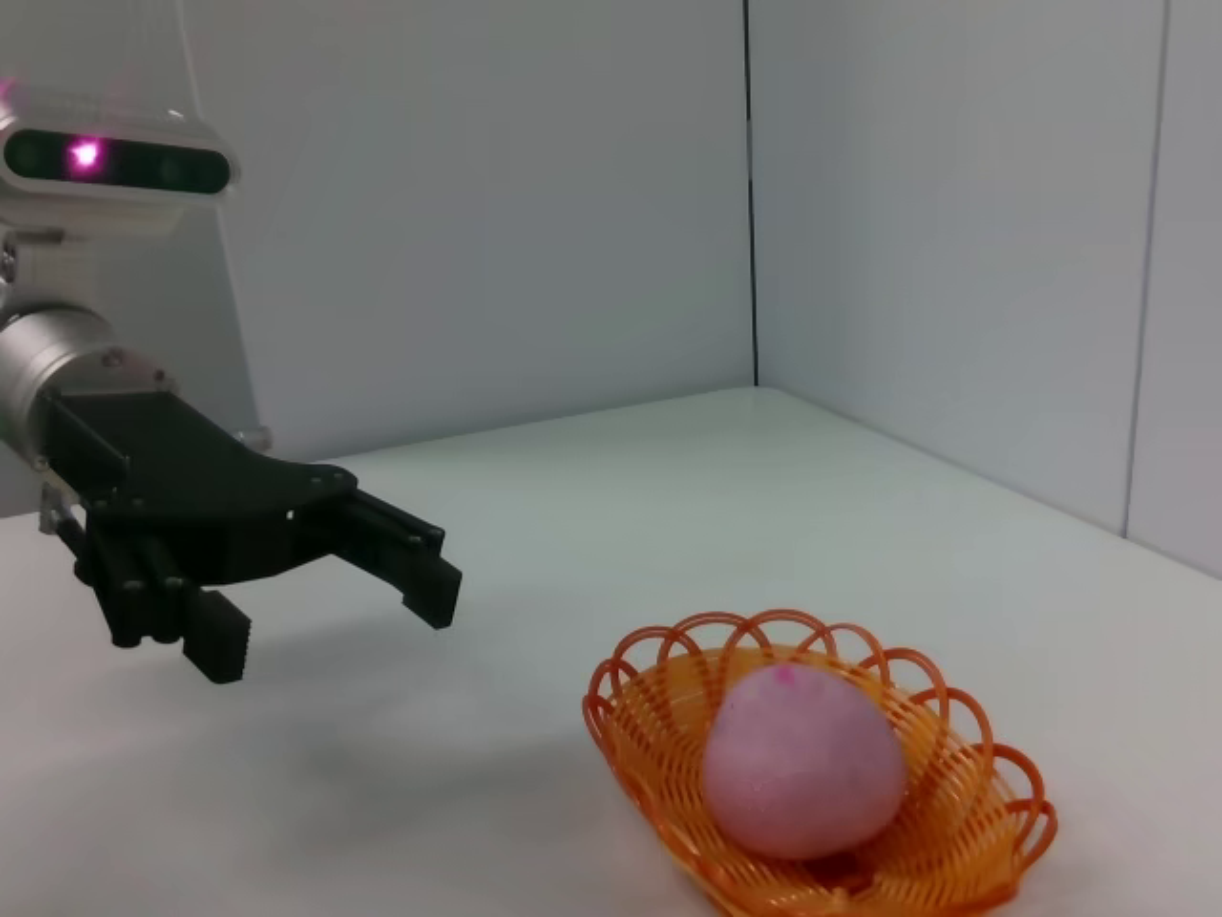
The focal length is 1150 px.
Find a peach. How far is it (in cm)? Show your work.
Position in the image: (802, 763)
Opposite edges: (705, 747), (907, 781)
Size in the image = √((907 - 705)² + (781 - 747)²) = 205 px
True size ≈ 6.6 cm
Depth = focal length × true size / size in the image = 1150 × 6.6 / 205 = 37.0 cm
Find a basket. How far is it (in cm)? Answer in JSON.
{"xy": [640, 717], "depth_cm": 43.7}
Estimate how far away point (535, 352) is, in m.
0.889
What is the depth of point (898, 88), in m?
0.715
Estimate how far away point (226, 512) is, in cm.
33.7
